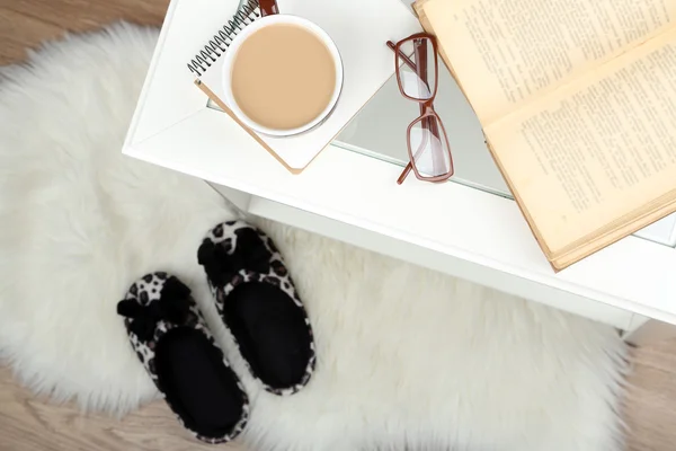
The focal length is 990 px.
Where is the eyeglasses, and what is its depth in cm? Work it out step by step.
Location: (425, 95)
Endpoints: (412, 35), (432, 180)
Span in the image = sqrt((432 - 412)^2 + (180 - 35)^2) = 146 px
Actual span ≈ 13.5 cm
Distance = focal length * actual span / span in the image = 990 * 13.5 / 146 = 91.5 cm
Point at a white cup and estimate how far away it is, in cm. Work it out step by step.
Location: (249, 33)
Endpoints: (230, 108), (328, 35)
Span in the image = sqrt((328 - 230)^2 + (108 - 35)^2) = 122 px
Actual span ≈ 10.5 cm
Distance = focal length * actual span / span in the image = 990 * 10.5 / 122 = 85.2 cm
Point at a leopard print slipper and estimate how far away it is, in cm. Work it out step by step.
Location: (258, 304)
Endpoints: (222, 223), (296, 390)
Span in the image = sqrt((296 - 222)^2 + (390 - 223)^2) = 183 px
Actual span ≈ 23.4 cm
Distance = focal length * actual span / span in the image = 990 * 23.4 / 183 = 126.6 cm
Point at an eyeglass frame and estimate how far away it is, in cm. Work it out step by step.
Location: (421, 103)
Endpoints: (414, 34), (430, 180)
Span in the image = sqrt((430 - 414)^2 + (180 - 34)^2) = 147 px
Actual span ≈ 13.4 cm
Distance = focal length * actual span / span in the image = 990 * 13.4 / 147 = 90.2 cm
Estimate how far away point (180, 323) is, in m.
1.28
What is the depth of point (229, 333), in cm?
131.3
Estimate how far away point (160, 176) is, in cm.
129.8
